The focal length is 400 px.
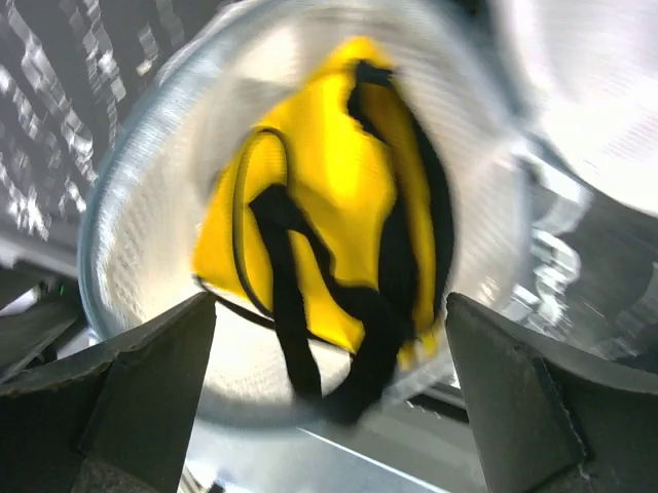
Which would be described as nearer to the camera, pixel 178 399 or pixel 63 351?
pixel 178 399

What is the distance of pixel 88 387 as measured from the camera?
0.240 feet

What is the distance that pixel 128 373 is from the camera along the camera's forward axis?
86 mm

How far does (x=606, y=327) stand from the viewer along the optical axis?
21.2 centimetres

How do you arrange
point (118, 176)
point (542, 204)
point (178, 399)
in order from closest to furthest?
point (178, 399), point (118, 176), point (542, 204)

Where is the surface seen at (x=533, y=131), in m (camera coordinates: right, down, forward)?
(0.086, -0.051, 0.171)

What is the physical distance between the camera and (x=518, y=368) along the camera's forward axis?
3.61 inches

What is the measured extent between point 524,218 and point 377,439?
0.893 feet

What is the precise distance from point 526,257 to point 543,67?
0.304ft

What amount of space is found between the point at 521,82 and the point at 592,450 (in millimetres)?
143

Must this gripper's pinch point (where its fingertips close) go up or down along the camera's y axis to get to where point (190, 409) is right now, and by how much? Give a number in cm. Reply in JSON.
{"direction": "down", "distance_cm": 3.0}

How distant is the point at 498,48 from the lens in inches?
6.24

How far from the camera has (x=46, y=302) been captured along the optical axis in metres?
0.453

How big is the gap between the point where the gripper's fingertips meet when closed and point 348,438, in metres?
0.303

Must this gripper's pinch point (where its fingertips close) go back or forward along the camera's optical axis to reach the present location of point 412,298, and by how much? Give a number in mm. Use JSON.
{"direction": "forward", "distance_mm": 28}

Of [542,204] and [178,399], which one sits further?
[542,204]

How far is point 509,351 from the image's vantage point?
0.096m

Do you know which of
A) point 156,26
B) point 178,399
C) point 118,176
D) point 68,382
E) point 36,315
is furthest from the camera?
point 36,315

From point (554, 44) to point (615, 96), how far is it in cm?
3.0

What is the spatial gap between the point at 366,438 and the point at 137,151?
33.4cm

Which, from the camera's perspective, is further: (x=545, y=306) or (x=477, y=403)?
(x=545, y=306)

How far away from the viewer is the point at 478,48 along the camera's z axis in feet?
0.523

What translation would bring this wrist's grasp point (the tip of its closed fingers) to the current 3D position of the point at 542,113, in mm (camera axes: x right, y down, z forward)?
(88, -76, 16)

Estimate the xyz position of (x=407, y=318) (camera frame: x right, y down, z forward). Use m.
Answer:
(0.033, 0.030, 0.179)

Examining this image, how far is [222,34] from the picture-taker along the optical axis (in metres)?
0.150

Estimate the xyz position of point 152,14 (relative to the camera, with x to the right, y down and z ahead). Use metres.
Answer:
(-0.098, -0.128, 0.215)

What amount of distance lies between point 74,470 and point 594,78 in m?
0.196
